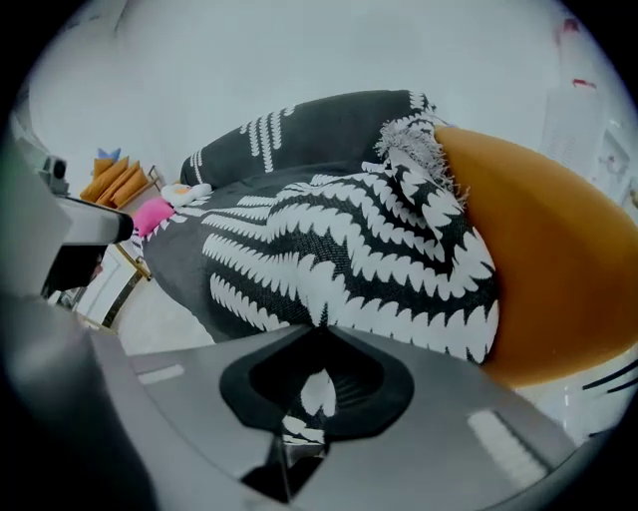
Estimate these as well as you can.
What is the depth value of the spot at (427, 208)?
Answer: 159mm
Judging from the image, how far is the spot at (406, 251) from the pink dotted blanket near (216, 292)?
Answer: I can't find the pink dotted blanket in this picture.
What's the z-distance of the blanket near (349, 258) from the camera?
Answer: 155mm
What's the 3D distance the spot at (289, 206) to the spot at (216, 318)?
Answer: 213mm
